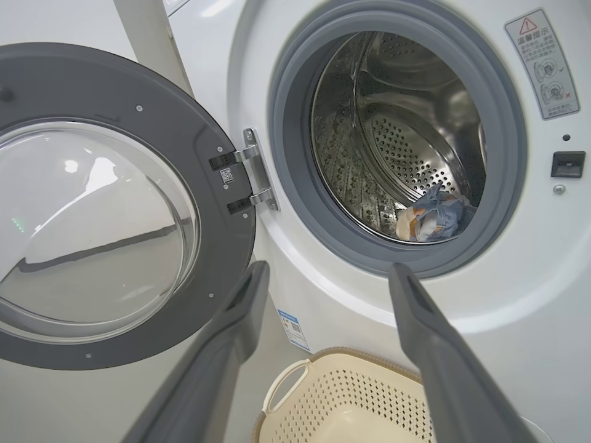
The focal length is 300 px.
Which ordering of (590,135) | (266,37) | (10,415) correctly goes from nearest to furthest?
1. (590,135)
2. (266,37)
3. (10,415)

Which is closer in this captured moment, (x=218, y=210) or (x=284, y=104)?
(x=284, y=104)

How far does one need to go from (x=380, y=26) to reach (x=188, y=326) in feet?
1.653

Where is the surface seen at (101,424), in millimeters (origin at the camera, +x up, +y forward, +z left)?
(-446, 670, 424)

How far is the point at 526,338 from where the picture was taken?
29.1cm

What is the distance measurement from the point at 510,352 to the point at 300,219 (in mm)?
327

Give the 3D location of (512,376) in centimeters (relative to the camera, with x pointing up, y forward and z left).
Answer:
(-18.1, 32.1, -25.2)

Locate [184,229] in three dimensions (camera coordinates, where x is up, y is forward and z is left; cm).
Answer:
(-1.3, 45.4, 16.1)

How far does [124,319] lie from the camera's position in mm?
434

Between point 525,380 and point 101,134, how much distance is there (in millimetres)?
578

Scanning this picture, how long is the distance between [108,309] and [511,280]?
1.672 ft

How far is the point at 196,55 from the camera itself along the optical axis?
0.439 m

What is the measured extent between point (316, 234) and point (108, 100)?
329 millimetres

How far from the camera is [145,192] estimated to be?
1.358ft

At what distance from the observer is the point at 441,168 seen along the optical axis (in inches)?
23.61

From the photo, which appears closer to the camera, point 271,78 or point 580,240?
point 580,240

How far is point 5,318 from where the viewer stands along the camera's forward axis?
0.385 m

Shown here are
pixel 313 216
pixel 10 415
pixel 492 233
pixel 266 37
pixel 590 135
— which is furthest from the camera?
pixel 10 415

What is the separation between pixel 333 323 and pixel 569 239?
378mm

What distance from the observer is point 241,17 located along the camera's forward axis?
35.9 cm

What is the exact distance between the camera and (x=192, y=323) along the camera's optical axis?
0.517 metres

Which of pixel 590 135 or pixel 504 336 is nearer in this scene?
pixel 590 135

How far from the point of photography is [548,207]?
244mm
